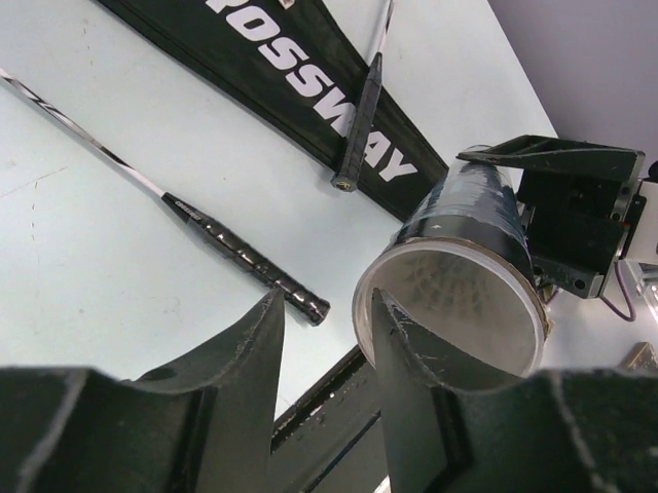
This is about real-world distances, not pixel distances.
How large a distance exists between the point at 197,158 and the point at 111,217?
0.330 feet

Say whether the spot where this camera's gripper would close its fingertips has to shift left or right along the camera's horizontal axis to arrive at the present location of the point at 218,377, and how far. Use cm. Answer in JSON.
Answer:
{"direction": "left", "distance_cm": 1.8}

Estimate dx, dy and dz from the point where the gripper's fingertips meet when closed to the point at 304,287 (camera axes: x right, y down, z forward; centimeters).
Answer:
(-2.7, 2.2, 27.7)

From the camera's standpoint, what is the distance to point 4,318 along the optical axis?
1.034 ft

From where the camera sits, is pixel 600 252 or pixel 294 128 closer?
pixel 600 252

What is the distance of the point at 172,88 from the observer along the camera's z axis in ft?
1.333

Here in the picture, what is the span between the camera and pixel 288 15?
478 millimetres

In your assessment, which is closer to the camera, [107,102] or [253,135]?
[107,102]

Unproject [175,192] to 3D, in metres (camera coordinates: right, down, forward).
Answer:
(-0.154, -0.056, 0.392)

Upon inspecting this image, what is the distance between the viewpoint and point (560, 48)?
0.680 metres

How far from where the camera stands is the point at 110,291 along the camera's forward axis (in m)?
0.353

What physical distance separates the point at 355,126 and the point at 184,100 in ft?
0.625

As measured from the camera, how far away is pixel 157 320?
36.8 cm

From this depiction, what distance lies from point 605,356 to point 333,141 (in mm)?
612

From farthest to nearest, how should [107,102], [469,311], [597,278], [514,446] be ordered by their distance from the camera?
[107,102], [597,278], [469,311], [514,446]

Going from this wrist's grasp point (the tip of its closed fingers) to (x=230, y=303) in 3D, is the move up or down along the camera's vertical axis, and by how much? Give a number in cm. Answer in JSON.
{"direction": "down", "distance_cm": 3.6}

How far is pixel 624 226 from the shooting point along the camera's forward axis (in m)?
0.294

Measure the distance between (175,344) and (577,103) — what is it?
75.9 centimetres

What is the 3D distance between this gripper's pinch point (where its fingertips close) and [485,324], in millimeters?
70

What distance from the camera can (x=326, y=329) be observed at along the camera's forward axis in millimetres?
450

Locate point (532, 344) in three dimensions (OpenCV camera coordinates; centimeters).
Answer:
(7.3, 3.5, 14.6)

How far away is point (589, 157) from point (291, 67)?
329mm

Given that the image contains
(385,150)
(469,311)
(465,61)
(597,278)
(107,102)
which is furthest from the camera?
(465,61)

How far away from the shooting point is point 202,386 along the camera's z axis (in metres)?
0.062

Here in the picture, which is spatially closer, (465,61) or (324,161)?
(324,161)

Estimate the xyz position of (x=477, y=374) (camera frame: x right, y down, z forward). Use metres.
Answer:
(0.027, 0.023, 0.074)

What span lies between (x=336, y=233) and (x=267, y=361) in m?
0.371
